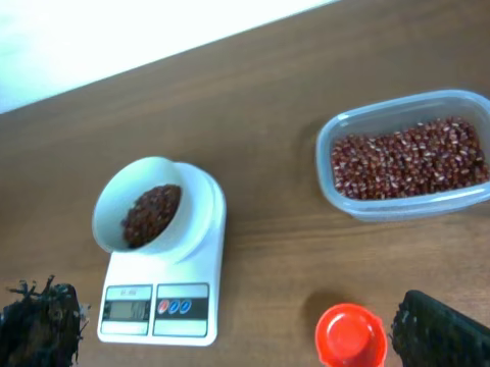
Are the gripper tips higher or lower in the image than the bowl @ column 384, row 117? Lower
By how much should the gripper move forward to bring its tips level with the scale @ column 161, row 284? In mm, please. 227 mm
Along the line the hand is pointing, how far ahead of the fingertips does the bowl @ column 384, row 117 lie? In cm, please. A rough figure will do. 27 cm
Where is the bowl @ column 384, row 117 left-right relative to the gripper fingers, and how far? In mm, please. Right by 144 mm
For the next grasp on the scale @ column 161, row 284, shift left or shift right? Left
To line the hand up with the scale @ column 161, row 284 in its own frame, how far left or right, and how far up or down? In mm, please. Left by 95 mm and down by 196 mm
